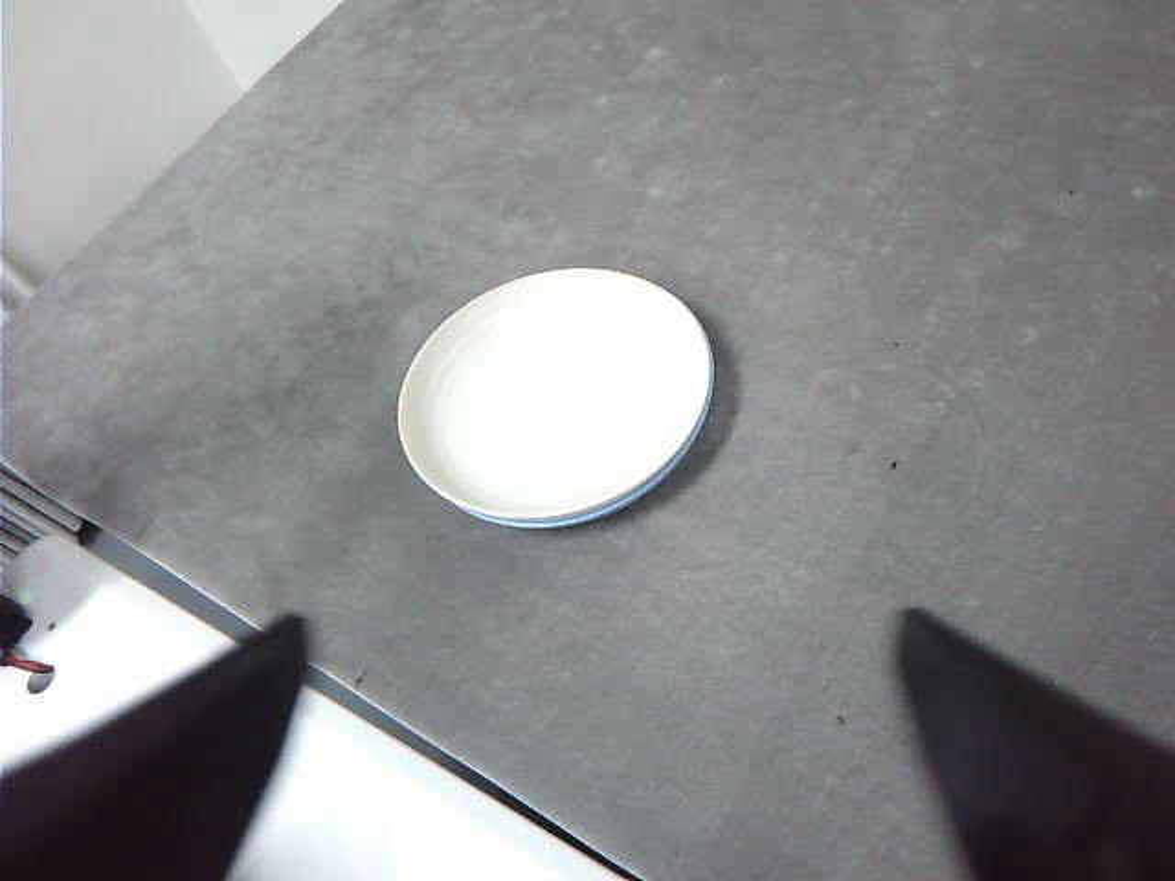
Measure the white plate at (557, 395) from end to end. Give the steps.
Physical size ≈ 20.2 cm
Edge pixels: (416, 468), (700, 326)
Size in the image = √((700 - 416)² + (468 - 326)²) = 318 px
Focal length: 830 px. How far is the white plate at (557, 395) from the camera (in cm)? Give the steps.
Distance = focal length · physical size / size in the image = 830 · 20.2 / 318 = 52.7 cm
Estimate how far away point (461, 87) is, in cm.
78.1
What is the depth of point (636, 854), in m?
0.396
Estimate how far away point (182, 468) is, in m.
0.604
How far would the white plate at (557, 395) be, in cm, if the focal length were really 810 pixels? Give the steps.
Distance = focal length · physical size / size in the image = 810 · 20.2 / 318 = 51.5 cm
